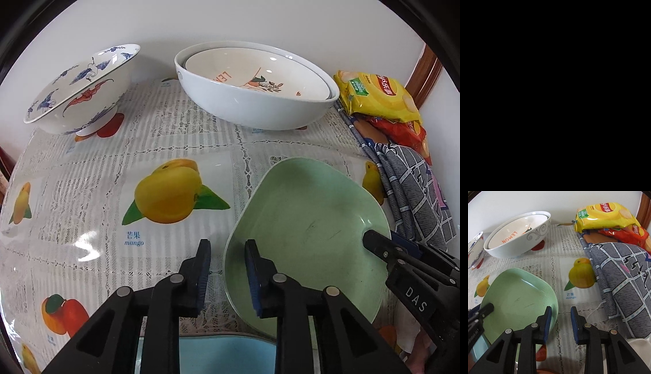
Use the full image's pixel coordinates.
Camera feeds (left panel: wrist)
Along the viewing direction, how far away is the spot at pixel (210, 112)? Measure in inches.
The range from the camera to the spot at pixel (210, 112) is 6.4 in.
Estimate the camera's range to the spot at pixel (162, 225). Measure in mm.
The spot at pixel (162, 225) sits 132 mm from the camera.
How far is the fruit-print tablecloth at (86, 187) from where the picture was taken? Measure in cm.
The fruit-print tablecloth at (86, 187) lies at roughly 14.0 cm from the camera.
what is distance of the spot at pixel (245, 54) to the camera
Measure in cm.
The distance from the camera to the spot at pixel (245, 54) is 20.4 cm.
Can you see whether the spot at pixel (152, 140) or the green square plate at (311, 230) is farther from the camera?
Of the spot at pixel (152, 140) and the green square plate at (311, 230), the more remote from the camera is the spot at pixel (152, 140).
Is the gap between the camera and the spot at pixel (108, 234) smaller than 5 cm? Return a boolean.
false
